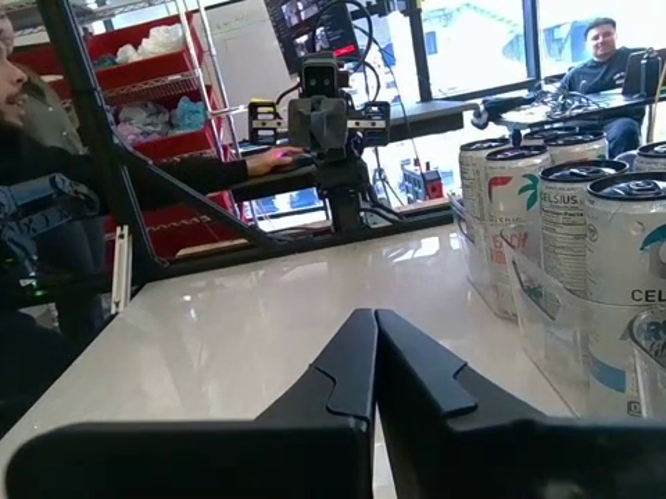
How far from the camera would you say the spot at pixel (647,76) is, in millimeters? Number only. 2696
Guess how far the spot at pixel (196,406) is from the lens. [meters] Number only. 0.401
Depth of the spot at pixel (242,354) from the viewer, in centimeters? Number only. 47.0
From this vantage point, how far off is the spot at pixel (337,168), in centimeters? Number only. 71.4
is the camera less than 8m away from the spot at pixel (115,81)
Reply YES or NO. YES
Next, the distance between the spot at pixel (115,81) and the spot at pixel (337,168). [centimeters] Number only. 339.8
